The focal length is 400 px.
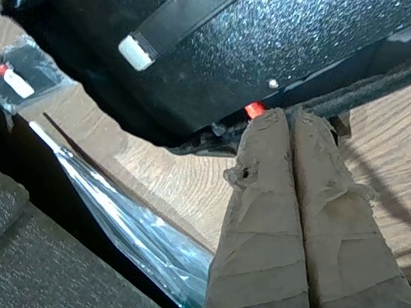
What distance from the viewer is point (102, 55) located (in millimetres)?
352

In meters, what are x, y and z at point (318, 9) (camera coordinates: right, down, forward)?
(0.068, -0.088, 0.235)

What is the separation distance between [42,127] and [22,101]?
0.059 metres

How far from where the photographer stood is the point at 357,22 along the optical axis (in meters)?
0.228

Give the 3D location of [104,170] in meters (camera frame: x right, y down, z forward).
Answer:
(-0.182, 0.030, 0.766)

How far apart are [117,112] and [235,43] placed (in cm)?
13.6

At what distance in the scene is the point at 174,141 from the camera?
377mm

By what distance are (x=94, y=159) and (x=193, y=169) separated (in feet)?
0.739

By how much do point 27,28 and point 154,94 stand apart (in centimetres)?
11.4

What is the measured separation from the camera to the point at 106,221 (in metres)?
0.782

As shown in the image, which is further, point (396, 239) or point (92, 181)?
point (92, 181)

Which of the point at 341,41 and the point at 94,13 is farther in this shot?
the point at 94,13

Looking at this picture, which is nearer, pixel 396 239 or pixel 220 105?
pixel 220 105

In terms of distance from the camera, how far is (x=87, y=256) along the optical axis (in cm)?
76.5

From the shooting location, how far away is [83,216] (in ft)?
2.651

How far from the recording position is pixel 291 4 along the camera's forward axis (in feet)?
0.791

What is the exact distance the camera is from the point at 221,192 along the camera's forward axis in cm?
63.7

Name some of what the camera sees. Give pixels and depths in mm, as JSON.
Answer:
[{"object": "case", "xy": [302, 14], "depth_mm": 242}]
